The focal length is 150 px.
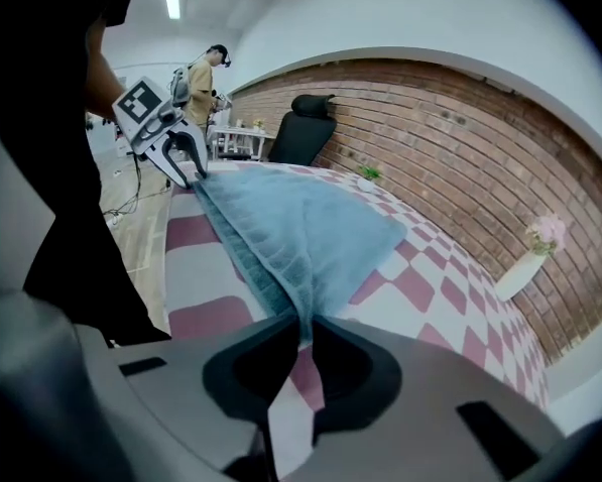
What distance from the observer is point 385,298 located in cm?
16.5

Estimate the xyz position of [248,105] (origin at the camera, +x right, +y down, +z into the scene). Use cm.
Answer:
(-86.7, -218.3, 191.1)

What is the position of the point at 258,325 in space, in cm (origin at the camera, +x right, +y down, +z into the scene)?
(-2.7, 5.2, 8.6)

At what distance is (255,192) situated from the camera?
0.887 feet

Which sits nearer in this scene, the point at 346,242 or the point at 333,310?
the point at 333,310

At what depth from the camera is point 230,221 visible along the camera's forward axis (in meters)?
0.192

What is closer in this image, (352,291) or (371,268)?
(352,291)

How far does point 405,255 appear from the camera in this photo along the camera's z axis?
256 mm

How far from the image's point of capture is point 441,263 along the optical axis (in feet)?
0.901

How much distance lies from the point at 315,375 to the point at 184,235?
0.662 feet

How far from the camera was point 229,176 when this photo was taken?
29.7 centimetres

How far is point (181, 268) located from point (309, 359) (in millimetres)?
147

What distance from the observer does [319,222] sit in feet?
0.772

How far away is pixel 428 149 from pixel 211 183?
2.617 feet

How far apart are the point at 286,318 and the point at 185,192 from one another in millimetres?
284

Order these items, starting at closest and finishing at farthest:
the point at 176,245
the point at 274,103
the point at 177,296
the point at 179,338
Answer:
the point at 179,338 < the point at 177,296 < the point at 176,245 < the point at 274,103

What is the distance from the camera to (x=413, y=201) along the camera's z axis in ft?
1.903
